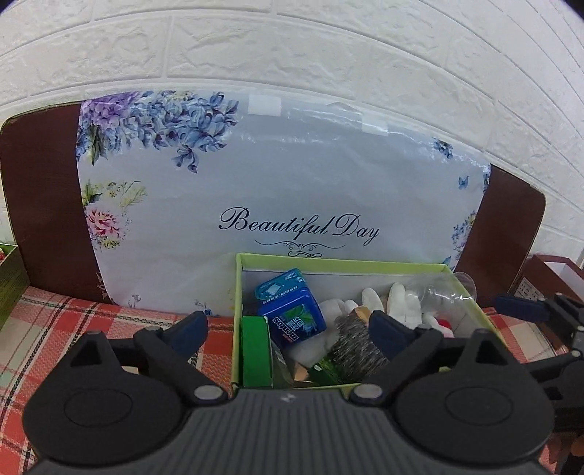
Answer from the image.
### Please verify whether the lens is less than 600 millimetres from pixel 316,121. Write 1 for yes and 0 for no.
1

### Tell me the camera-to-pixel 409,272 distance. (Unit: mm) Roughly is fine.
331 millimetres.

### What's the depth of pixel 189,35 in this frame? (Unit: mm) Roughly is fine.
I'd estimate 189 millimetres.

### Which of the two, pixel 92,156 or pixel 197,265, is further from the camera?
I'd go with pixel 197,265.

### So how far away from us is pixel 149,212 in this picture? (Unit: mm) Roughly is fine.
Roughly 252 millimetres from the viewpoint.

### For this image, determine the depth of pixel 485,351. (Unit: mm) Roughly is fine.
Close to 72 millimetres.

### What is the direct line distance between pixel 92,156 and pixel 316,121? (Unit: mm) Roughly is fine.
That's roughly 226 millimetres.

